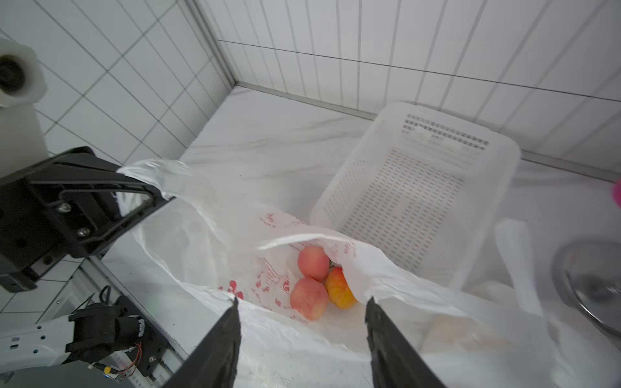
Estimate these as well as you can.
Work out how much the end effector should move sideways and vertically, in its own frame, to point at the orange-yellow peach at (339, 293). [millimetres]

To center the orange-yellow peach at (339, 293) on the tool axis, the gripper moves 68 mm to the right and 242 mm down.

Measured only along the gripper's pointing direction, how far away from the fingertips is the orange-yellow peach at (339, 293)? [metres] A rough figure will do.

The approach depth from the fingertips to the orange-yellow peach at (339, 293) is about 0.22 m.

